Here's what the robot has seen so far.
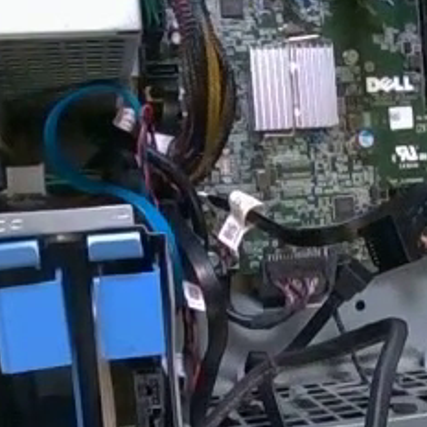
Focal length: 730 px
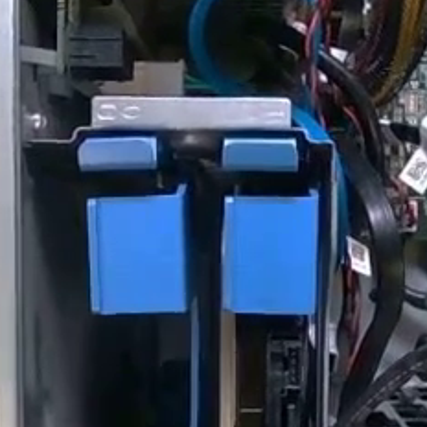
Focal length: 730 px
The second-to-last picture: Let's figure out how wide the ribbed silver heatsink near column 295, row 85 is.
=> Looks like 4.2cm.
